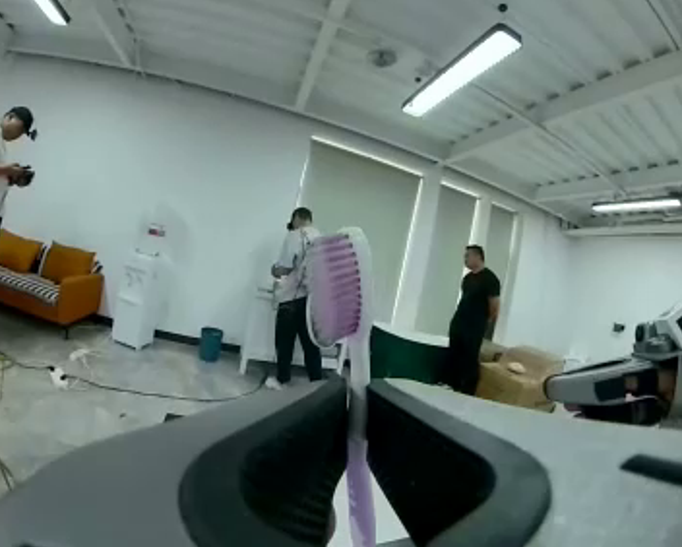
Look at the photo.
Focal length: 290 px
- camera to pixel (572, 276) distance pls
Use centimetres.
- 426.2 centimetres
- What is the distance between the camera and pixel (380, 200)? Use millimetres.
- 3346 millimetres
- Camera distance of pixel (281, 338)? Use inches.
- 92.4 inches
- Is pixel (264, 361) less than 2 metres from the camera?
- No
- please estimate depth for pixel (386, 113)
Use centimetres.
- 277.8 centimetres
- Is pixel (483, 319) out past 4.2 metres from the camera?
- No
